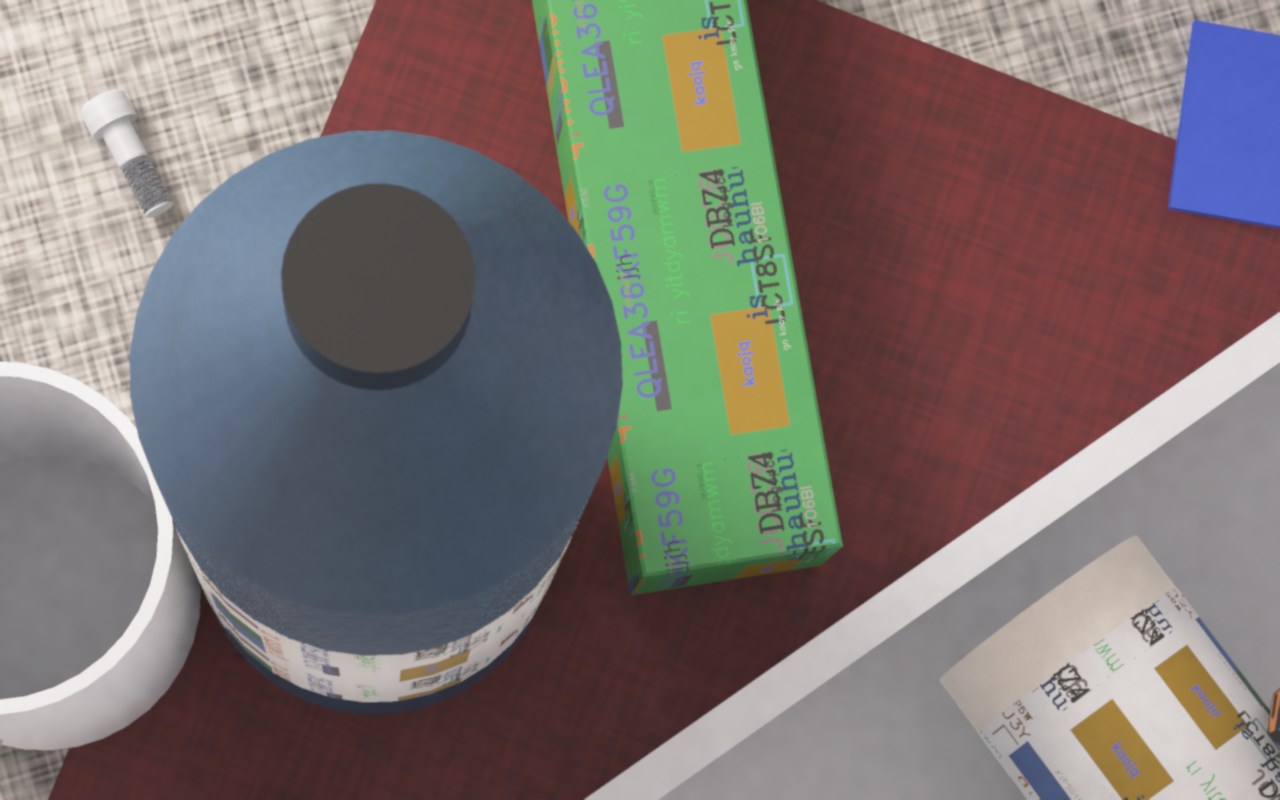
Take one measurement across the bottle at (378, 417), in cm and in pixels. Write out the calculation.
Physical size ≈ 8.7 cm
Edges: (168, 510), (614, 313)
Size in the image = √((614 − 168)² + (510 − 313)²) = 488 px
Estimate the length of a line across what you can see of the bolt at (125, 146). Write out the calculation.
Physical size ≈ 3.4 cm
Edges: (98, 95), (161, 213)
Size in the image = √((161 − 98)² + (213 − 95)²) = 134 px
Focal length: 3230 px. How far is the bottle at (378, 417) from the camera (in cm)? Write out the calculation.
Distance from the camera = focal length × physical size ÷ size in the image = 3230 × 8.7 ÷ 488 = 57.6 cm
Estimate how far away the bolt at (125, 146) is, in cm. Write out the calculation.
Distance from the camera = focal length × physical size ÷ size in the image = 3230 × 3.4 ÷ 134 = 82.0 cm
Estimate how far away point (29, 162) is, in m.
0.815
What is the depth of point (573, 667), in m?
0.804
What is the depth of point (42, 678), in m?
0.789
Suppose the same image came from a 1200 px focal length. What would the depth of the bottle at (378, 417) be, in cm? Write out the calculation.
Distance from the camera = focal length × physical size ÷ size in the image = 1200 × 8.7 ÷ 488 = 21.4 cm
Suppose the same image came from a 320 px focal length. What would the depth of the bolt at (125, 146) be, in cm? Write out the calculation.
Distance from the camera = focal length × physical size ÷ size in the image = 320 × 3.4 ÷ 134 = 8.1 cm
